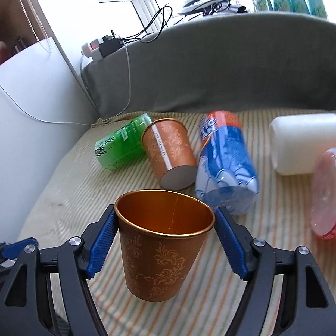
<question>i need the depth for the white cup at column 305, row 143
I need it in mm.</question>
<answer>134 mm</answer>
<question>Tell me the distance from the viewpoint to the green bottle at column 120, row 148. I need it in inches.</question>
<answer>11.4 in</answer>
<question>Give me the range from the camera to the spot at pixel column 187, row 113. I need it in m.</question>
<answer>0.405 m</answer>
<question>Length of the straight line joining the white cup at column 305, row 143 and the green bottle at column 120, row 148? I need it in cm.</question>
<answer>27.9 cm</answer>
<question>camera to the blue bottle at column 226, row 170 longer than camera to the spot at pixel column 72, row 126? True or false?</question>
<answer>false</answer>
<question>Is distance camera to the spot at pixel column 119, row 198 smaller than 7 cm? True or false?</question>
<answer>false</answer>
